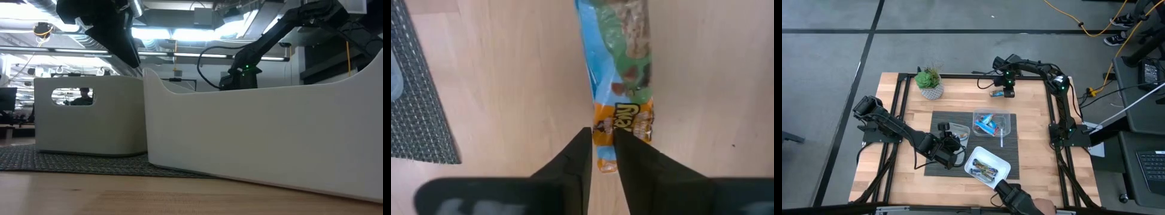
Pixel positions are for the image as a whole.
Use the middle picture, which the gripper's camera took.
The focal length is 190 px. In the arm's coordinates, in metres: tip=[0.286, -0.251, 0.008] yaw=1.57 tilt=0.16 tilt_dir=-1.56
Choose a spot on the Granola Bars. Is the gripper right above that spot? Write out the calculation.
Granola Bars: at (621, 71)
Going straight down, the gripper lands at: (601, 139)
Offset right in the picture ≈ 0.008 m
Offset up in the picture ≈ 0.040 m
Picture right, in the arm's axes = (cos(yaw), sin(yaw)) = (cos(1.57), sin(1.57)) = (0.001, 1.000)
Picture up, in the arm's axes = (-sin(yaw), cos(yaw)) = (-1.000, 0.001)
Move = offset right · picture right + offset up · picture up = 0.008 · (0.001, 1.000) + 0.040 · (-1.000, 0.001) = (-0.040, 0.008) m
New position = tip + move = (0.286, -0.251) + (-0.040, 0.008) = (0.246, -0.243) m
Length of the move = √((-0.040)² + 0.008²) = 0.041 m
Lined up (within 0.02 m)? 0.041 ≥ 0.02, so no
